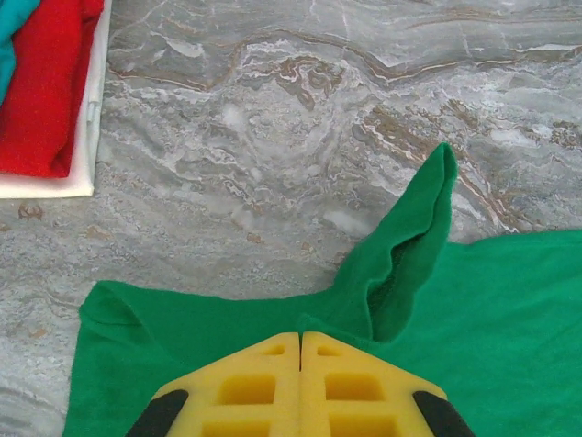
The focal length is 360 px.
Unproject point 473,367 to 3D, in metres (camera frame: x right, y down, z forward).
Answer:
(0.112, 0.092, 0.219)

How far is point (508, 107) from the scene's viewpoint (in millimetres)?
291

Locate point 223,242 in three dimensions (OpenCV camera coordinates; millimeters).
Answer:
(-43, 15, 228)

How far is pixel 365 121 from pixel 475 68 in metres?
0.12

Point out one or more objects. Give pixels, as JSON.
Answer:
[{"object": "raised sleeve", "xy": [409, 246]}]

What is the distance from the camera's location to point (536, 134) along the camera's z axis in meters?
0.29

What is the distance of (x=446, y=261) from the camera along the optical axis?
0.784ft

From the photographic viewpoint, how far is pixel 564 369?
225 millimetres

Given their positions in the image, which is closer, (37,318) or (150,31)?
(37,318)

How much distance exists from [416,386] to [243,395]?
34mm

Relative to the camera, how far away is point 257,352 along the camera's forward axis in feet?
0.26

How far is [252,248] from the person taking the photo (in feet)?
0.75

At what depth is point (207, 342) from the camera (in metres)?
0.20

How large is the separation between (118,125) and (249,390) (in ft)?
0.74

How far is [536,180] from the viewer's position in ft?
0.89

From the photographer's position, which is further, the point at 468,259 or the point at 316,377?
the point at 468,259

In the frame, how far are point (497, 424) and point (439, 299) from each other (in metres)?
0.08

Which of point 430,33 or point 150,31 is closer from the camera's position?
point 150,31
